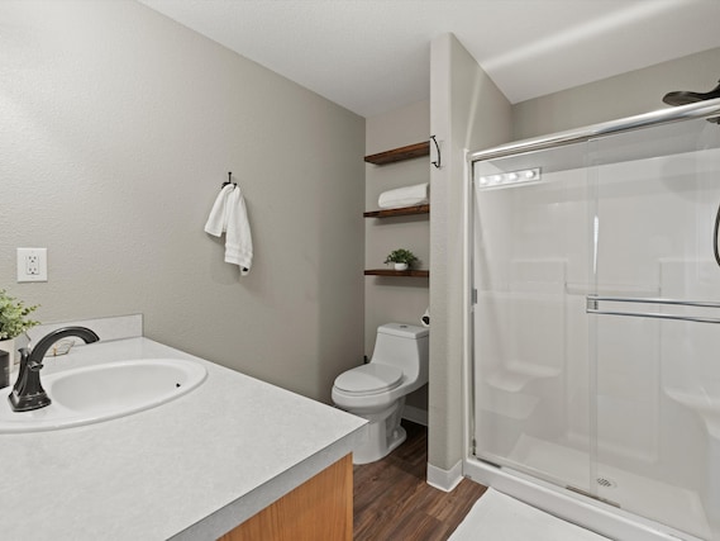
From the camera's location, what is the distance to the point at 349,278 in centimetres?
271

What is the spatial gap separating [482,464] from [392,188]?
1873 millimetres

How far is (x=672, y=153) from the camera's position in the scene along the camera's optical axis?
1497mm

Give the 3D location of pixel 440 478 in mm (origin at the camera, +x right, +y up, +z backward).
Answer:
(415, -1057, -1813)

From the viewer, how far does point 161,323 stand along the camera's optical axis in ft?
5.59

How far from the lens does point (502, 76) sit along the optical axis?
84.9 inches

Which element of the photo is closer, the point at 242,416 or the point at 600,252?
the point at 242,416

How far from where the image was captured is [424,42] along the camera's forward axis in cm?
187

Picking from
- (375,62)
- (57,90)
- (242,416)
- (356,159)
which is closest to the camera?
(242,416)

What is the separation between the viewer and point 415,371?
227cm

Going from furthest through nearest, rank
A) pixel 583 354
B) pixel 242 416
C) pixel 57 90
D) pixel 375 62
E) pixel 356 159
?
1. pixel 356 159
2. pixel 375 62
3. pixel 583 354
4. pixel 57 90
5. pixel 242 416

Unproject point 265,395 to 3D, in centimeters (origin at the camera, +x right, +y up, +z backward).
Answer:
(-23, -30, -88)

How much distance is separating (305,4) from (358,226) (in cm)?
145

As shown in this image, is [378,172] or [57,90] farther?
[378,172]

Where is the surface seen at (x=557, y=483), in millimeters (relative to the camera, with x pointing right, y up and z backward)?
(942, -1012, -1669)

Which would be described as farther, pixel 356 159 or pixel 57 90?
pixel 356 159

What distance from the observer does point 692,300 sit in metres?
1.43

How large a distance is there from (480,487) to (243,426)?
63.1 inches

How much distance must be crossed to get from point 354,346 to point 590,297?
64.3 inches

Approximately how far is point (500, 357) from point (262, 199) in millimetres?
1598

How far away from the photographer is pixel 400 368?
2332mm

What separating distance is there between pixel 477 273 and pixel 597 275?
1.83 ft

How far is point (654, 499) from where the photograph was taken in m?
1.48
